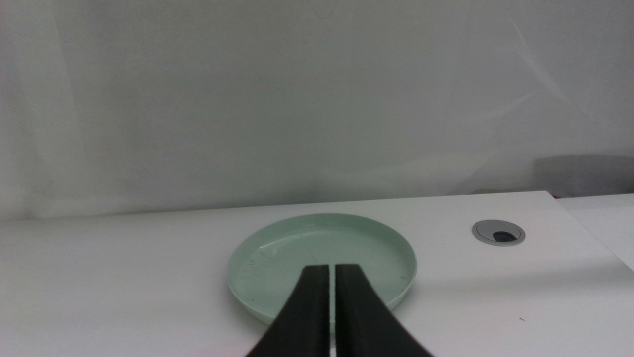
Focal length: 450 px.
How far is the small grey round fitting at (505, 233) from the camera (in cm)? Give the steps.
Real size ≈ 5.7 cm
Edges: (472, 233), (524, 233)
Apparent size = 524 - 472 = 52 px
Depth = focal length * real size / apparent size = 450 * 5.7 / 52 = 49.3 cm
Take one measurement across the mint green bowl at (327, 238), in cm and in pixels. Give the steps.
Real size ≈ 18.6 cm
Edges: (226, 277), (414, 254)
Apparent size = sqrt((414 - 226)^2 + (277 - 254)^2) = 189 px
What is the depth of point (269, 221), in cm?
56.0
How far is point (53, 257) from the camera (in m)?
0.509
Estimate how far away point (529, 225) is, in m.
0.522
